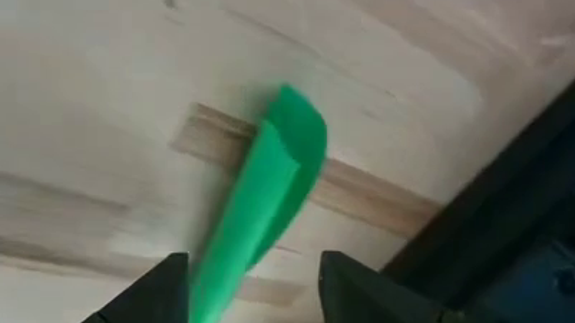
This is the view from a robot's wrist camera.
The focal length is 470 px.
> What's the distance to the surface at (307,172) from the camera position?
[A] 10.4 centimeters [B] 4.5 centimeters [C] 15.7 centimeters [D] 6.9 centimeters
[A] 10.4 centimeters
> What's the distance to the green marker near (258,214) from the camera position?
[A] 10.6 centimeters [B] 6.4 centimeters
[A] 10.6 centimeters
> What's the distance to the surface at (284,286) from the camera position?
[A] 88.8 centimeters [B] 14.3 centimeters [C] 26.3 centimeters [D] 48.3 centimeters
[B] 14.3 centimeters
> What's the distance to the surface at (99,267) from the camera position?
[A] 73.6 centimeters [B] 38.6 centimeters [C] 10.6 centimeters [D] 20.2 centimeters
[C] 10.6 centimeters
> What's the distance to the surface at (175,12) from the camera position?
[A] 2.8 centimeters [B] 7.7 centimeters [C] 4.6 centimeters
[B] 7.7 centimeters
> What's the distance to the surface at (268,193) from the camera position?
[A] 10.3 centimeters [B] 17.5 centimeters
[A] 10.3 centimeters
